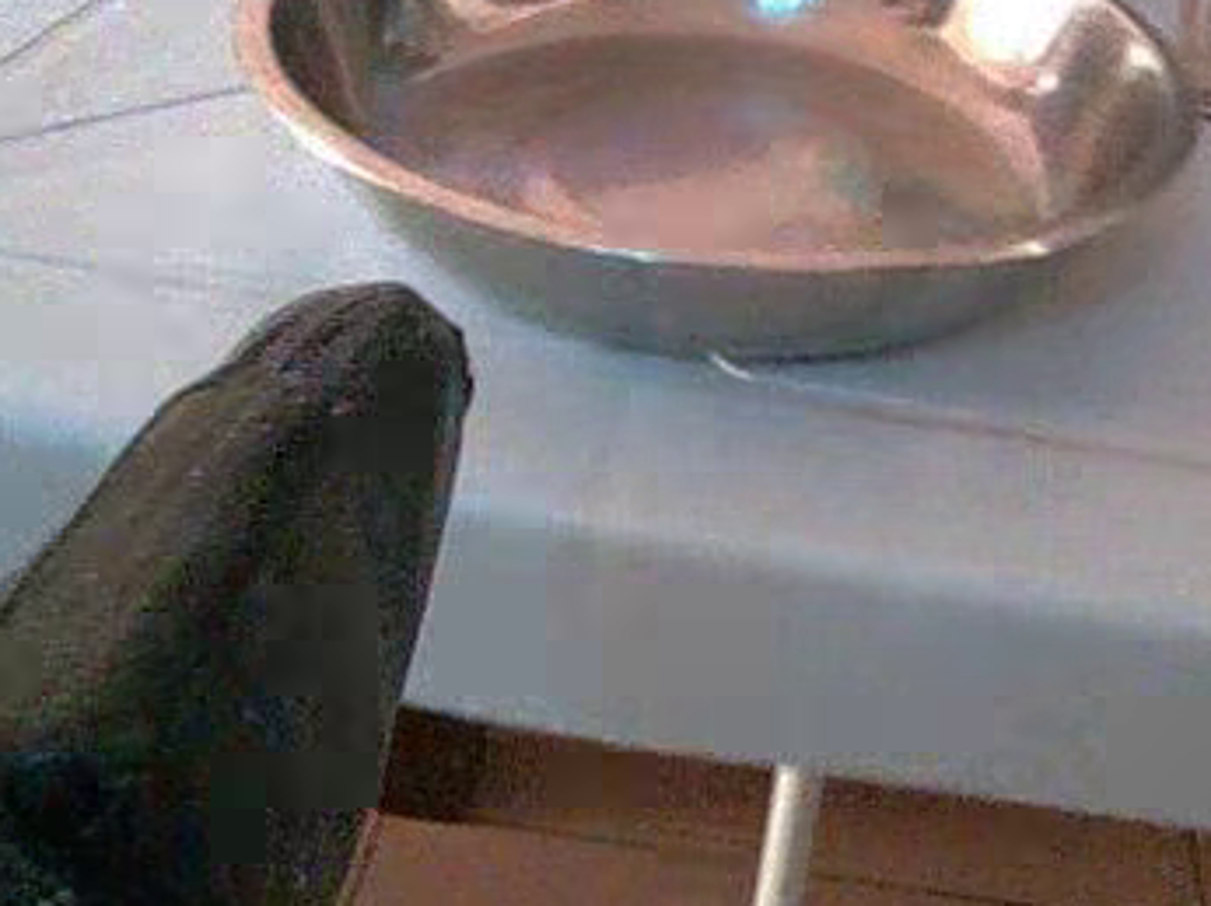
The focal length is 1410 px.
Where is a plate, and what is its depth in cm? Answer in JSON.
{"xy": [708, 99], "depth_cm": 26.9}
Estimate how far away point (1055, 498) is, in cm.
18.1
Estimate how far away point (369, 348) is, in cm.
8.7
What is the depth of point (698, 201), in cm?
24.1
